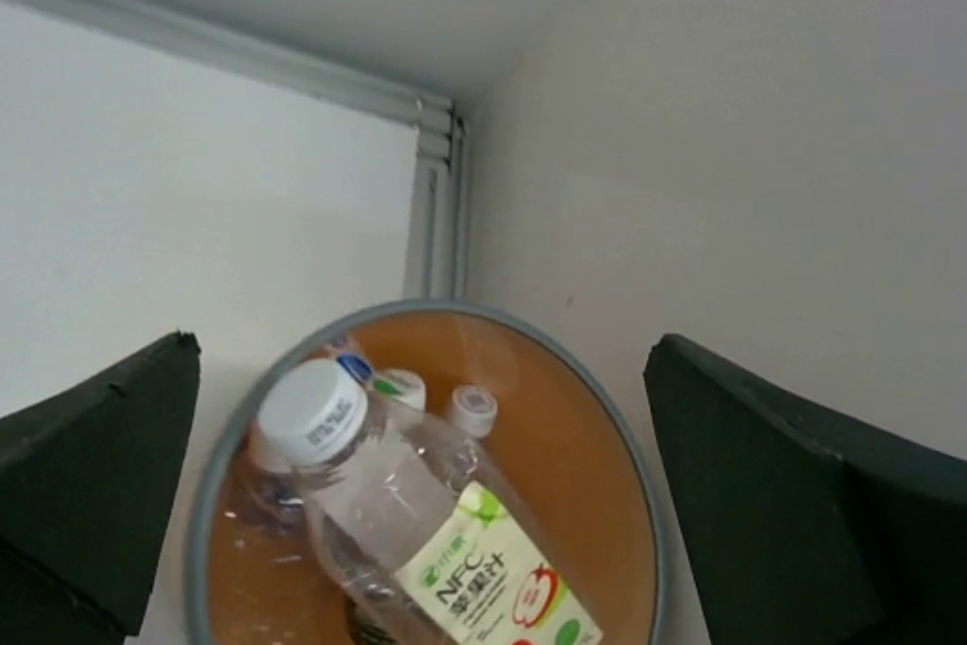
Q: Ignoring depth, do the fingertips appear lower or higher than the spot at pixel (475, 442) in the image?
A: Higher
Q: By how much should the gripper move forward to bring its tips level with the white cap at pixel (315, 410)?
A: Roughly 5.7 centimetres
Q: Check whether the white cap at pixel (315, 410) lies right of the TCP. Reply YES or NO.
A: NO
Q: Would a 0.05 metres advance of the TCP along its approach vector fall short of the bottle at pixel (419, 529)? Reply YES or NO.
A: NO
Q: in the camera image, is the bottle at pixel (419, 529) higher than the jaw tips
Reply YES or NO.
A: NO
